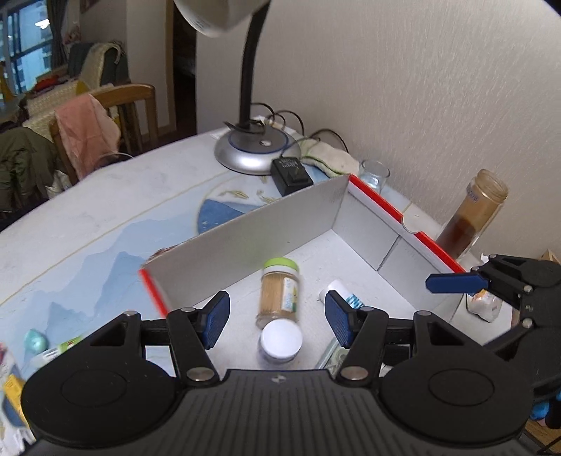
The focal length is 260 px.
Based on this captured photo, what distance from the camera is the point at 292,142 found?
0.532 metres

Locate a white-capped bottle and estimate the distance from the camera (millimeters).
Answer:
[281, 342], 219 millimeters

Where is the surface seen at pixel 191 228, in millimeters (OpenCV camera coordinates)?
(-131, -9, 386)

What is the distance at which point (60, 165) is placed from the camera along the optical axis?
0.769 meters

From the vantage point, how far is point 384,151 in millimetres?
561

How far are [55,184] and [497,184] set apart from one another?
133.5 centimetres

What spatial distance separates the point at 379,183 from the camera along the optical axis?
41.8cm

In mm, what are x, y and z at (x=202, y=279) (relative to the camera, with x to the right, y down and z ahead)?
(-83, 50, 278)

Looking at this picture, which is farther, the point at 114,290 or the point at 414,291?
the point at 414,291

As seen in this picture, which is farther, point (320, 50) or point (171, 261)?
point (320, 50)

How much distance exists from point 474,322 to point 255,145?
1.703 feet

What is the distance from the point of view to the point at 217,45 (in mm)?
739

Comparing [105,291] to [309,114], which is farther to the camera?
[309,114]

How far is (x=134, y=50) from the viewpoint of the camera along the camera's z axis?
130.5 centimetres

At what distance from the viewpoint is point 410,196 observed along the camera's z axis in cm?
56.7

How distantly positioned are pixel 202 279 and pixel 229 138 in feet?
1.129

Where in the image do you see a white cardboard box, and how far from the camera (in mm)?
(245, 242), 289 mm

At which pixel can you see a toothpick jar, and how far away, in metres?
(279, 293), 0.280 metres

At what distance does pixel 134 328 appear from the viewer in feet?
0.265

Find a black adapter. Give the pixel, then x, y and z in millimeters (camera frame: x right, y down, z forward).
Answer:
(291,175), at (23, -96, 429)

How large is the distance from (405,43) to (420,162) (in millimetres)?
267
